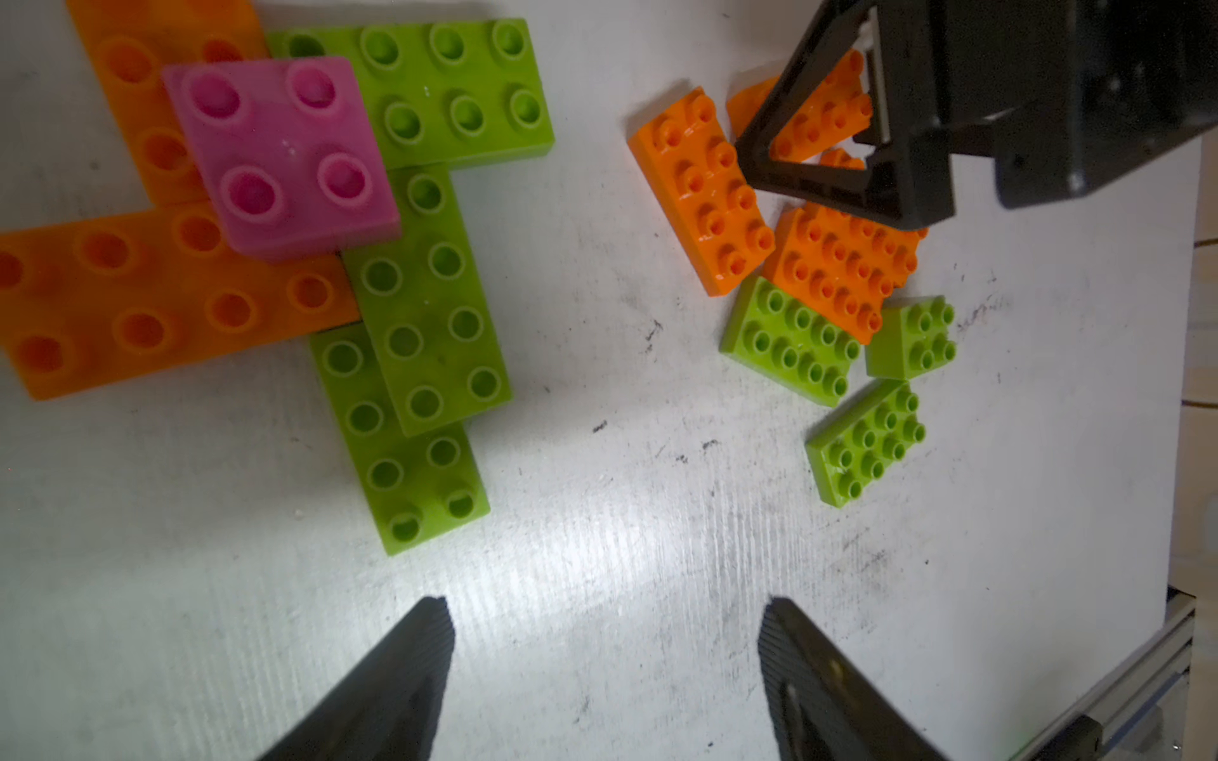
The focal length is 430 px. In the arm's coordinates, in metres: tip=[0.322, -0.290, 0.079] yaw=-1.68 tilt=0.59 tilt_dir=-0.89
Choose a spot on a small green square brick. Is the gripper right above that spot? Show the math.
Small green square brick: pixel (913, 336)
Where the gripper would land: (532, 521)
Error right in the picture ~ 0.171 m
Error up in the picture ~ 0.062 m
Picture right, in the arm's axes = (cos(yaw), sin(yaw)) = (cos(-1.68), sin(-1.68)) = (-0.109, -0.994)
Picture up, in the arm's axes = (-sin(yaw), cos(yaw)) = (0.994, -0.109)
Move = error right * picture right + error up * picture up = 0.171 * (-0.109, -0.994) + 0.062 * (0.994, -0.109) = (0.043, -0.177) m
New position = tip + move = (0.322, -0.290) + (0.043, -0.177) = (0.365, -0.467) m
Distance to move = sqrt(0.043**2 + (-0.177)**2) = 0.182 m
Lined up (within 0.02 m)? 0.182 >= 0.02, so no
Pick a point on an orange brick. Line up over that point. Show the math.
Orange brick: pixel (844, 263)
Where the gripper would land: (532, 521)
Error right in the picture ~ 0.137 m
Error up in the picture ~ 0.091 m
Picture right, in the arm's axes = (cos(yaw), sin(yaw)) = (cos(-1.68), sin(-1.68)) = (-0.109, -0.994)
Picture up, in the arm's axes = (-sin(yaw), cos(yaw)) = (0.994, -0.109)
Move = error right * picture right + error up * picture up = 0.137 * (-0.109, -0.994) + 0.091 * (0.994, -0.109) = (0.076, -0.146) m
New position = tip + move = (0.322, -0.290) + (0.076, -0.146) = (0.398, -0.436) m
Distance to move = sqrt(0.076**2 + (-0.146)**2) = 0.165 m
Lined up already (within 0.02 m)? 0.165 >= 0.02, so no
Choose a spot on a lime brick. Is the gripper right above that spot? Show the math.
Lime brick: pixel (787, 342)
Where the gripper would land: (532, 521)
Error right in the picture ~ 0.106 m
Error up in the picture ~ 0.059 m
Picture right, in the arm's axes = (cos(yaw), sin(yaw)) = (cos(-1.68), sin(-1.68)) = (-0.109, -0.994)
Picture up, in the arm's axes = (-sin(yaw), cos(yaw)) = (0.994, -0.109)
Move = error right * picture right + error up * picture up = 0.106 * (-0.109, -0.994) + 0.059 * (0.994, -0.109) = (0.047, -0.112) m
New position = tip + move = (0.322, -0.290) + (0.047, -0.112) = (0.369, -0.402) m
Distance to move = sqrt(0.047**2 + (-0.112)**2) = 0.121 m
Lined up (within 0.02 m)? 0.121 >= 0.02, so no
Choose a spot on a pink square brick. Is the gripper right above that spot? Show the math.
Pink square brick: pixel (285, 159)
Where the gripper would land: (532, 521)
Error right in the picture ~ -0.059 m
Error up in the picture ~ 0.092 m
Picture right, in the arm's axes = (cos(yaw), sin(yaw)) = (cos(-1.68), sin(-1.68)) = (-0.109, -0.994)
Picture up, in the arm's axes = (-sin(yaw), cos(yaw)) = (0.994, -0.109)
Move = error right * picture right + error up * picture up = -0.059 * (-0.109, -0.994) + 0.092 * (0.994, -0.109) = (0.098, 0.049) m
New position = tip + move = (0.322, -0.290) + (0.098, 0.049) = (0.420, -0.241) m
Distance to move = sqrt(0.098**2 + 0.049**2) = 0.110 m
Lined up (within 0.02 m)? 0.110 >= 0.02, so no
